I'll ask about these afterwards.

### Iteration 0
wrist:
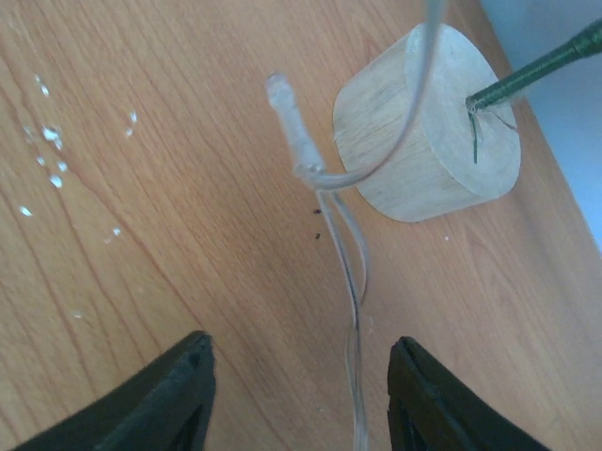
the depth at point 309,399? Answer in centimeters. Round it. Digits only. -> 15
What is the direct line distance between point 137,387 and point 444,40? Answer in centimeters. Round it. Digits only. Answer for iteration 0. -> 20

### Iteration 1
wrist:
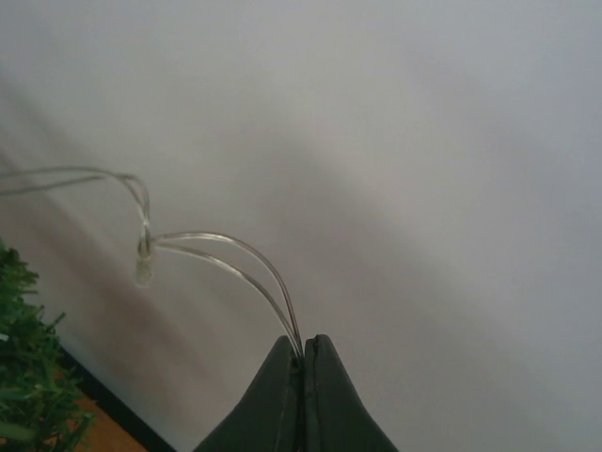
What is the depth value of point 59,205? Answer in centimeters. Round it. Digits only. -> 39
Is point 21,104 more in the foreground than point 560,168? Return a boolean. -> false
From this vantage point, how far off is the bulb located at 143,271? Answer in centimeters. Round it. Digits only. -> 39
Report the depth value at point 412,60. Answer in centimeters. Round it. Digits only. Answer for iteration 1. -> 24

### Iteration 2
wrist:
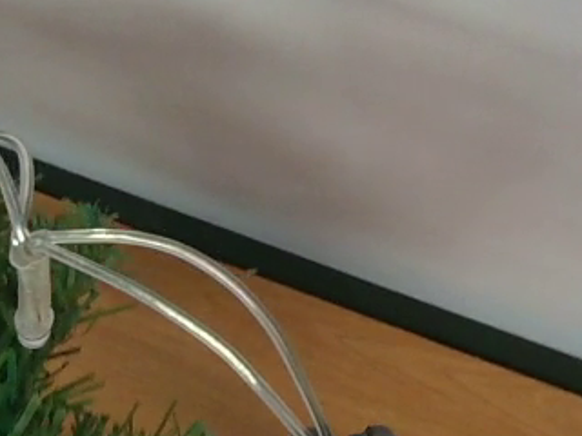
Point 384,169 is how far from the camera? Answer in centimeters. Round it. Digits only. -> 35
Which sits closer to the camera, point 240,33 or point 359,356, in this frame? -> point 240,33
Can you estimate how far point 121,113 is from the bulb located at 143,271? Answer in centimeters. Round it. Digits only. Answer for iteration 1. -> 16

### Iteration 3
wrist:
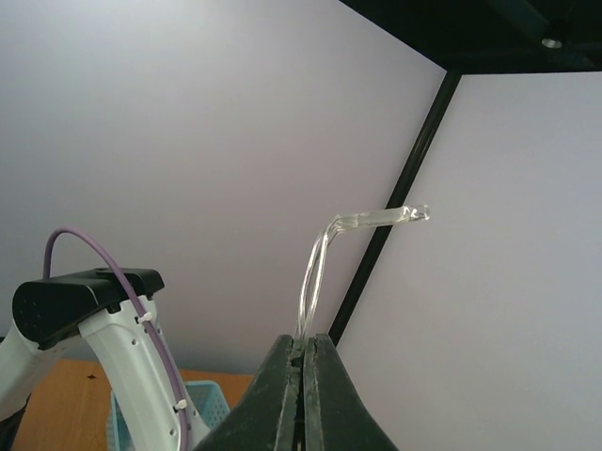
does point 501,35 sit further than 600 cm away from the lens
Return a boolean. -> false
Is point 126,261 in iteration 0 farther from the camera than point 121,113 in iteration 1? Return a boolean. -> false
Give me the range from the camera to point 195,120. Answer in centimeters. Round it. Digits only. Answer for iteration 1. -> 31

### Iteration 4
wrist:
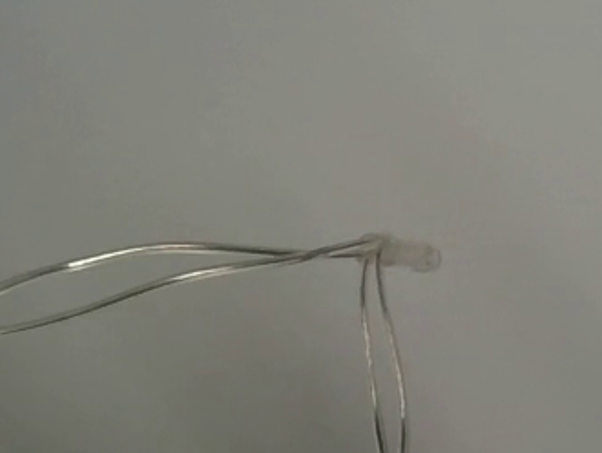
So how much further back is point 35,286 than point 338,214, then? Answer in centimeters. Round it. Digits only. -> 5

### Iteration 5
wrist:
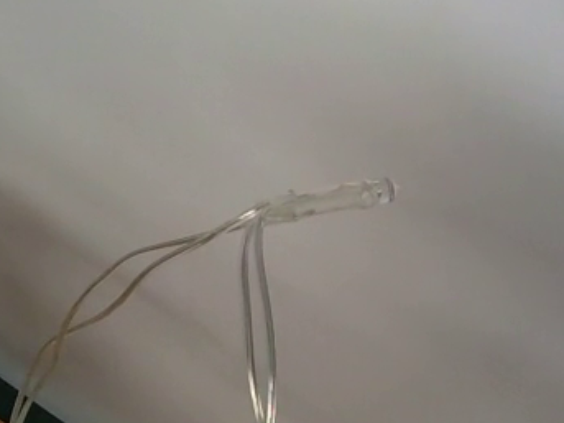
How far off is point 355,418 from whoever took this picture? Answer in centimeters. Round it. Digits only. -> 30
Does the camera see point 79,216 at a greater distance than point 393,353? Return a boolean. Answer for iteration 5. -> true
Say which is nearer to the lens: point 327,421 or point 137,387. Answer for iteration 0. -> point 137,387
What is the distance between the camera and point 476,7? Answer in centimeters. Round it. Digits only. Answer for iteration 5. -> 19
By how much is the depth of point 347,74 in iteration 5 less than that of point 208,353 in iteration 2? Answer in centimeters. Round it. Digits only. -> 20
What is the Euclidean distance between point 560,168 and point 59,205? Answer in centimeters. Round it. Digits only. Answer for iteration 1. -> 46
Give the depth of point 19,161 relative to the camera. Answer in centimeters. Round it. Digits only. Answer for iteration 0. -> 11
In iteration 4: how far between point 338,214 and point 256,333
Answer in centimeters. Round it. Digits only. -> 5
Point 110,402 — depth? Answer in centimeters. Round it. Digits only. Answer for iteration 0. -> 6
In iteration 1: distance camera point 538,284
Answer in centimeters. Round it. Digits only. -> 27
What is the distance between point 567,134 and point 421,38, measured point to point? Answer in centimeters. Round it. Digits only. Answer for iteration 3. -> 290
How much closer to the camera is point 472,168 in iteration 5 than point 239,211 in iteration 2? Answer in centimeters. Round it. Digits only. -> 23
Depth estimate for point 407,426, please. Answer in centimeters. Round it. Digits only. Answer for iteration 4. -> 24
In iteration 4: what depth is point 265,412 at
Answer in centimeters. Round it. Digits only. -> 26
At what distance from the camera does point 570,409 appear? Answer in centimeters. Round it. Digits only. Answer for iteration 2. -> 39
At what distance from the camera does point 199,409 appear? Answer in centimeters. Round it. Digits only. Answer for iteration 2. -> 40
